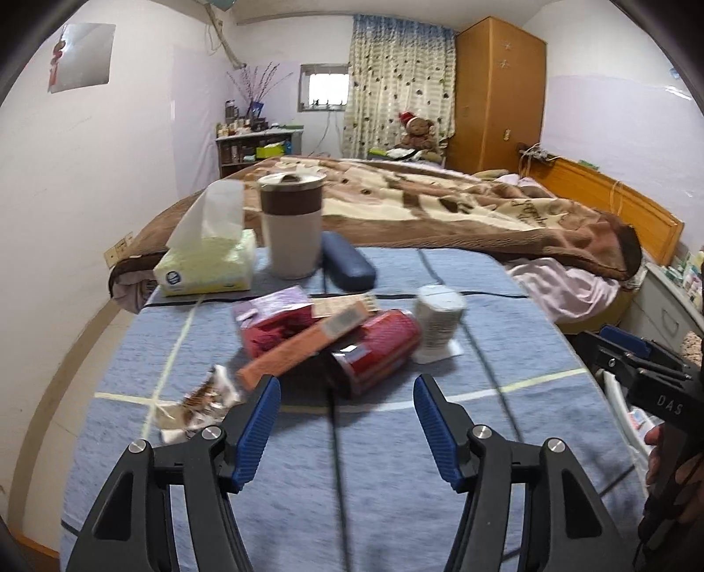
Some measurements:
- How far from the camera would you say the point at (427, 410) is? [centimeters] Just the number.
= 9.5
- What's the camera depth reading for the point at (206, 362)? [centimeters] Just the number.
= 23.7
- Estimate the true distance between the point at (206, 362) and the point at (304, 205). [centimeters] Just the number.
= 20.8
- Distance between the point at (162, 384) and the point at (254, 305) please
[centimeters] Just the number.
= 12.4
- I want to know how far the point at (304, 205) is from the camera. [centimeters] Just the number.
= 30.4
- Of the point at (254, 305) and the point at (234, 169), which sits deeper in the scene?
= point at (234, 169)
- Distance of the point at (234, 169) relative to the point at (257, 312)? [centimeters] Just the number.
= 238.6
